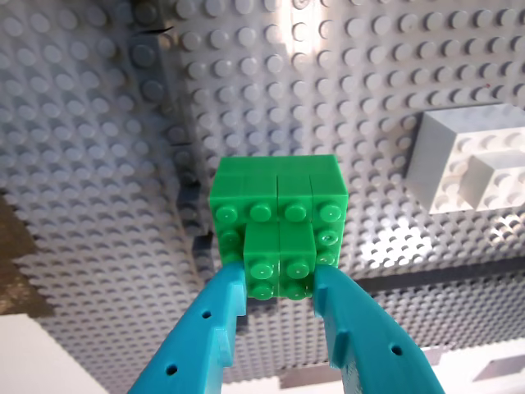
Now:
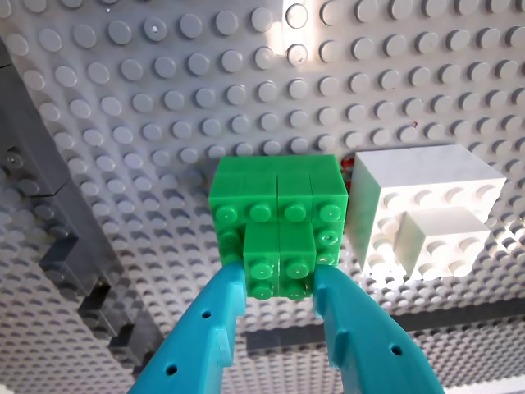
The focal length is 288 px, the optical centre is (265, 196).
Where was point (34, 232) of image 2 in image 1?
[149, 186]
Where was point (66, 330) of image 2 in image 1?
[148, 284]
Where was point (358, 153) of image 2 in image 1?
[428, 112]
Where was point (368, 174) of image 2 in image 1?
[442, 126]
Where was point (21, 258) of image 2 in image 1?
[129, 211]
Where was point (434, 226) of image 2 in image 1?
[500, 162]
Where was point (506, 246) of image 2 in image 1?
out of view
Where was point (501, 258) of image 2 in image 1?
out of view
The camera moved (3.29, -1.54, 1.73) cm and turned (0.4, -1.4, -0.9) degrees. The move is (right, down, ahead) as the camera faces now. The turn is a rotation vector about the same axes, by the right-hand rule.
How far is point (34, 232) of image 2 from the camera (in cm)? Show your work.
In image 1: (149, 186)
Lens distortion: small
Without the rotation = (149, 186) rotated by (-0.4, 1.4, 0.9) degrees = (157, 186)
Parallax in x = 157 - 34 = 123 px
Pixels from centre = 157 - 265 = -108 px
Depth = (focal length * move right - pixels from centre * move ahead) / parallax = (288 * 3.29 - (-108) * 1.73) / 123 = (947.52 - (-186.84)) / 123 = 1134.36 / 123 = 9.2 cm
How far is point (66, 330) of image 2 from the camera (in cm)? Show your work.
In image 1: (148, 284)
Lens distortion: small
Without the rotation = (148, 284) rotated by (-0.4, 1.4, 0.9) degrees = (155, 284)
Parallax in x = 155 - 66 = 89 px
Pixels from centre = 155 - 265 = -110 px
Depth = (focal length * move right - pixels from centre * move ahead) / parallax = (288 * 3.29 - (-110) * 1.73) / 89 = (947.52 - (-190.3)) / 89 = 1137.82 / 89 = 12.8 cm
